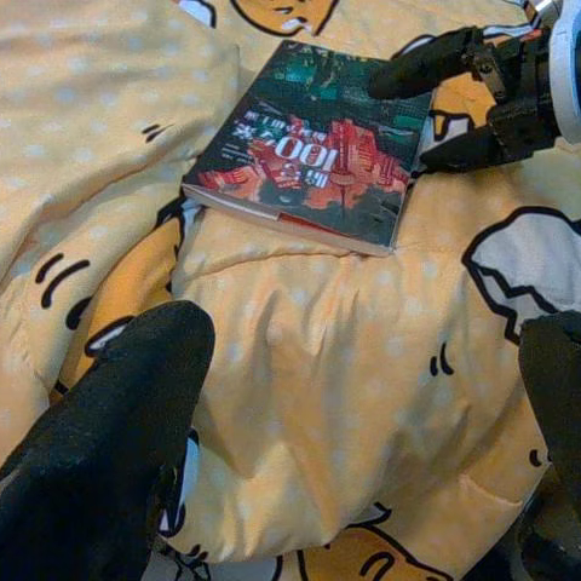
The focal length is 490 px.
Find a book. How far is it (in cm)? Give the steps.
Location: (310, 145)
Endpoints: (232, 114), (415, 169)
Size in pixels = √((415 − 232)² + (169 − 114)²) = 191 px
Real size ≈ 13.5 cm
Distance from the camera = focal length × real size ÷ size in pixels = 490 × 13.5 ÷ 191 = 34.6 cm
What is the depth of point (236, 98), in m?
0.368
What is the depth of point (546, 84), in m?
0.243
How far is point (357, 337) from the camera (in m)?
0.286
